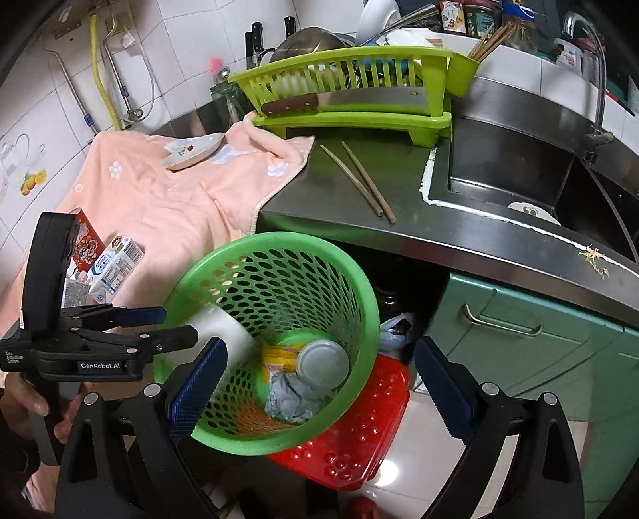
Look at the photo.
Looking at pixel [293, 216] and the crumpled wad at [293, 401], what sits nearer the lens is pixel [293, 216].
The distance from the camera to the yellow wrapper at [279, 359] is 44.4 cm.
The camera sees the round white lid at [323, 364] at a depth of 42.3 cm.
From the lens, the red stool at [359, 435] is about 35.5 cm away.
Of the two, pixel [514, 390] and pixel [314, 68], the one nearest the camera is pixel [314, 68].
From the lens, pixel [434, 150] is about 34.3 cm away.
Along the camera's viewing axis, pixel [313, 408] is 38.7 cm out.
